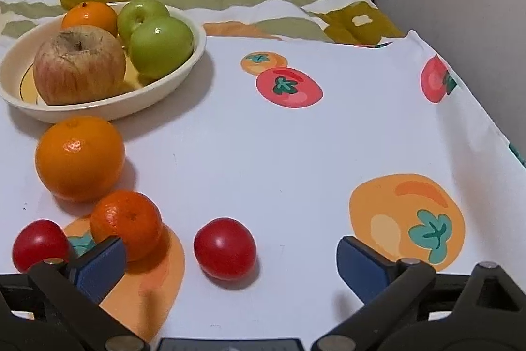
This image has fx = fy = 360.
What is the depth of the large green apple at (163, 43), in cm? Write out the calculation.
True span ≈ 5.6 cm
Opposite edges: (132, 63), (188, 27)
Span in pixels = √((188 − 132)² + (63 − 27)²) = 67 px
Depth = focal length × true span / span in pixels = 360 × 5.6 / 67 = 30.1 cm
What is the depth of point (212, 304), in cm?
18.0
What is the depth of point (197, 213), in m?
0.222
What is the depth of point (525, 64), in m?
0.572
